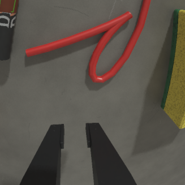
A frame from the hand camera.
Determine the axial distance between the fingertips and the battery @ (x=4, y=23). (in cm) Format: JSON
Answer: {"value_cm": 1.8}
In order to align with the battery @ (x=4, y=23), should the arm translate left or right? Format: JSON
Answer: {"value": "left"}
